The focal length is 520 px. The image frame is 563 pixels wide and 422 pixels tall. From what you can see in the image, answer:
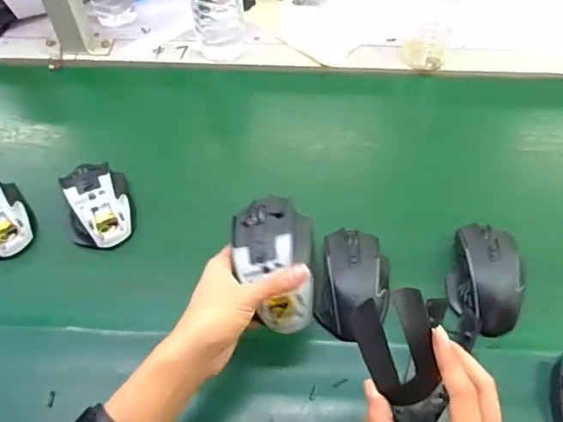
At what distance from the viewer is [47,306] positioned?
0.55 metres

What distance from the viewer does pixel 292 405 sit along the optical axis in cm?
47.3

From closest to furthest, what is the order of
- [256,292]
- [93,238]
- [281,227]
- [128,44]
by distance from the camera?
[256,292], [281,227], [93,238], [128,44]

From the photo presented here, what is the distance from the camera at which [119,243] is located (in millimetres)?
579

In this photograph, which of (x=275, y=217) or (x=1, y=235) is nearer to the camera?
(x=275, y=217)

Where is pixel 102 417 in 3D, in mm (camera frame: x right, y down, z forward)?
(-128, 148, 375)

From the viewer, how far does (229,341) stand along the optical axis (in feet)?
1.34

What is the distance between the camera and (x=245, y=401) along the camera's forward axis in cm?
48.0

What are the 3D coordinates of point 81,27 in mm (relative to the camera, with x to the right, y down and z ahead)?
(-283, -260, 738)

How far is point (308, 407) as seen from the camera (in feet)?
1.53

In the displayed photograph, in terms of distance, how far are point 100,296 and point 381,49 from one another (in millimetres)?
510

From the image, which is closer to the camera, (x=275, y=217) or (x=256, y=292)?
(x=256, y=292)

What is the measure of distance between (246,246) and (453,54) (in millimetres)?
502

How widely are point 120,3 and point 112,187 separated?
37.2 cm

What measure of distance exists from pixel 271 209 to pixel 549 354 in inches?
11.76

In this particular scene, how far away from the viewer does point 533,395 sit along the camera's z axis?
473 mm

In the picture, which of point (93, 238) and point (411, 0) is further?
point (411, 0)

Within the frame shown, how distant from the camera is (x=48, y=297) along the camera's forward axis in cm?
55.6

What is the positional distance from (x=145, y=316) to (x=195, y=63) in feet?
1.26

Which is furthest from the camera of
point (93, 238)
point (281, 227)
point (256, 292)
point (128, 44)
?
point (128, 44)

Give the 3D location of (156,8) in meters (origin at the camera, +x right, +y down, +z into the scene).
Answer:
(-0.194, -0.316, 0.813)

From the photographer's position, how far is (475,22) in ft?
2.64

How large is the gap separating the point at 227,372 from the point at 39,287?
229 mm
